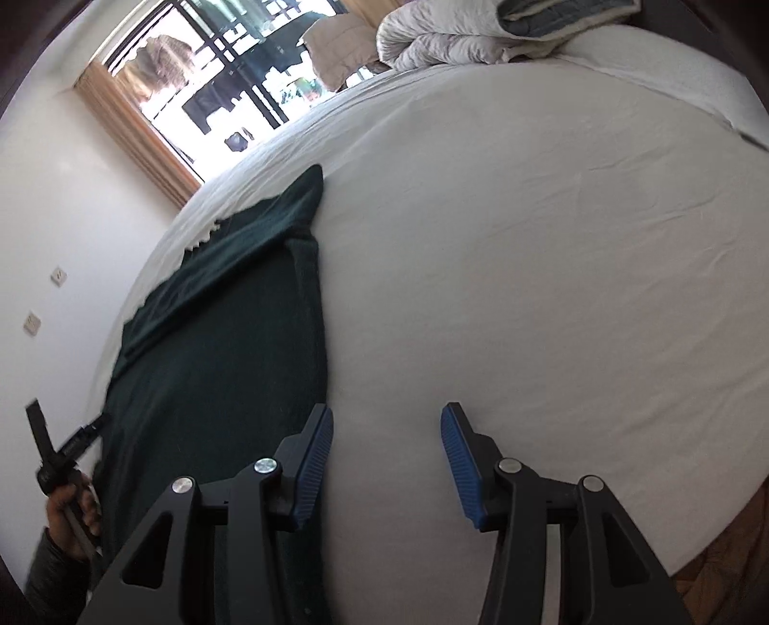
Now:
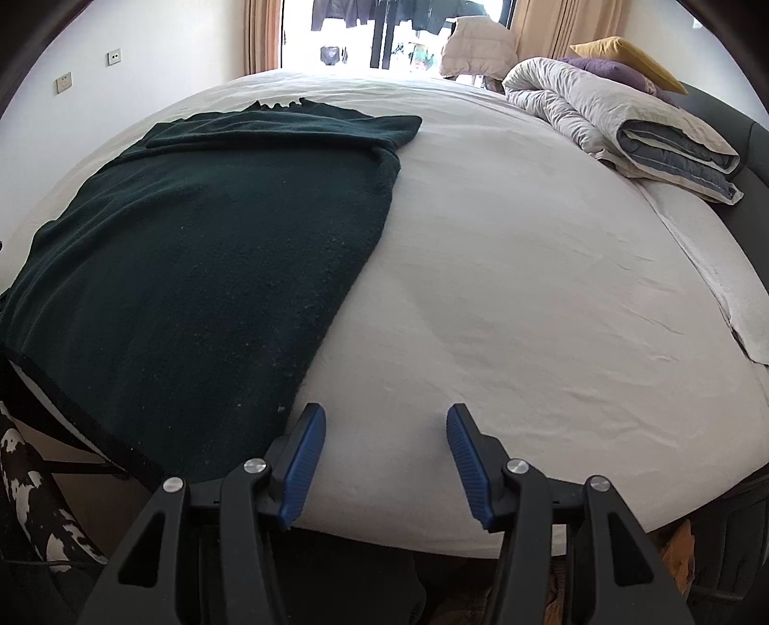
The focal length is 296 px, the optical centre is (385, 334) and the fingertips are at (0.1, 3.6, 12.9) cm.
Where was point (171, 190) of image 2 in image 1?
[158, 402]
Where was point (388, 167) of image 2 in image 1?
[300, 264]
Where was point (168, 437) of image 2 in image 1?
out of view
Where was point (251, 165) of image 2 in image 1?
[204, 340]
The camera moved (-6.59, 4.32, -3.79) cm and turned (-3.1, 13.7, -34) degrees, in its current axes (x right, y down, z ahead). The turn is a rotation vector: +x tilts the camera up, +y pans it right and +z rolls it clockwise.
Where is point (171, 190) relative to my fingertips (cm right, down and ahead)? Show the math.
Same point in image 1: (158, 402)
Lens distortion: too large to triangulate
Estimated depth ~ 19.3 cm
Right of the camera ~ -19.6 cm
Down from the camera ~ -13.2 cm
Offset = (right, down, depth) - fingertips = (-19.6, -13.2, 19.3) - (0.1, 3.6, 12.9) = (-19.7, -16.8, 6.4) cm
Is that point where the fingertips would close? no
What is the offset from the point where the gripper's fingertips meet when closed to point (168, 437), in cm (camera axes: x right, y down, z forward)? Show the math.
Same point in image 1: out of view, so can't triangulate
Estimated depth ~ 10.1 cm
Right of the camera ~ -9.8 cm
Down from the camera ~ 4.7 cm
Offset = (right, down, depth) - fingertips = (-9.8, 4.7, 10.1) - (0.1, 3.6, 12.9) = (-9.9, 1.1, -2.8) cm
Is that point where the fingertips would close? no
